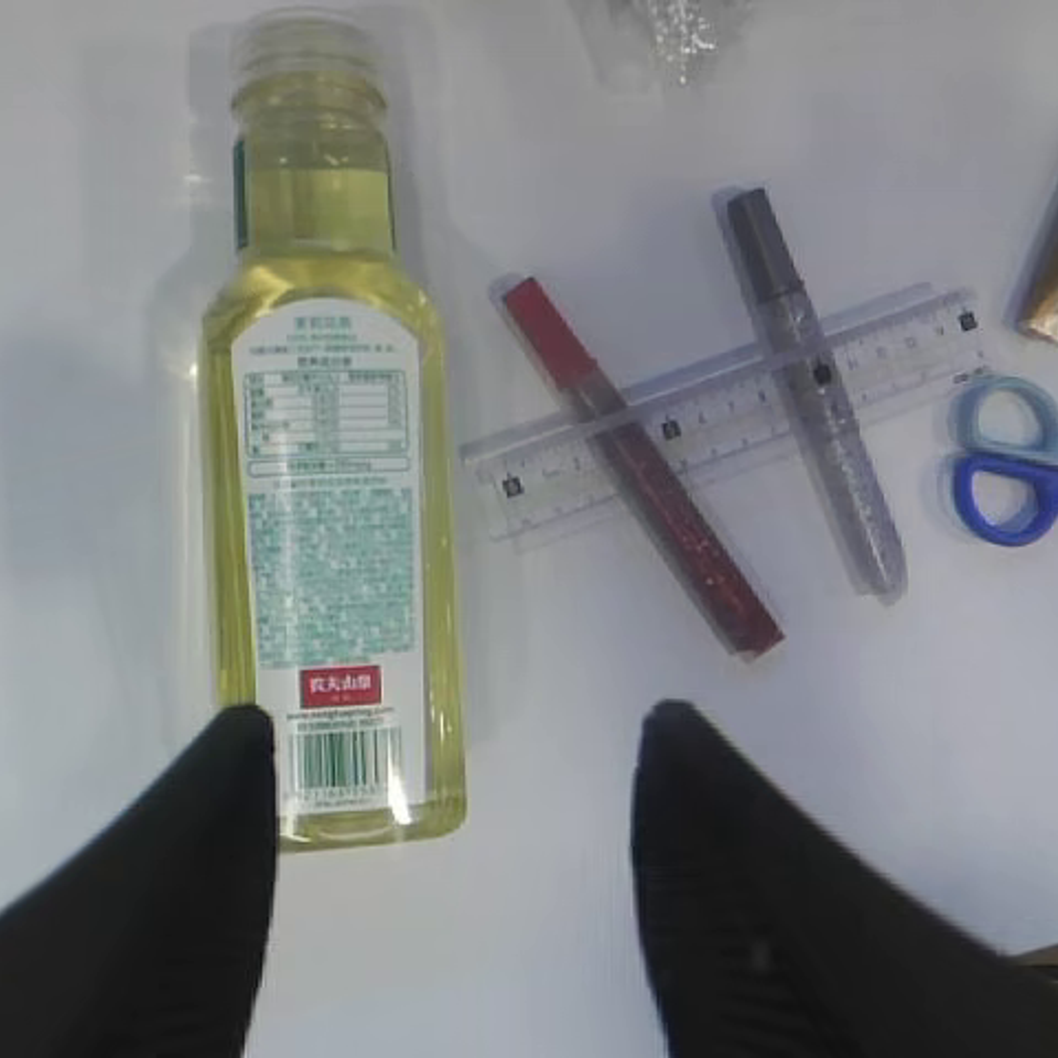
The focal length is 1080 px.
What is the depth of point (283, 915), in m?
0.304
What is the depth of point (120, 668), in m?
0.301
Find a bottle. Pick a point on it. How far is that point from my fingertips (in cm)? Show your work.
Where the fingertips would meet: pixel (459, 778), depth ≈ 12.0 cm
Bottle: pixel (331, 463), depth ≈ 25.1 cm
Forward = object depth − fingertip depth = 25.1 − 12.0 = 13.1 cm
Right of the fingertips ≈ -2.7 cm
Down from the fingertips ≈ -3.8 cm
Total distance = √(forward² + right² + down²) = √(13.1² + (-2.7)² + (-3.8)²) = 13.9 cm
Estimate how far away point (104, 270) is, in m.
0.307
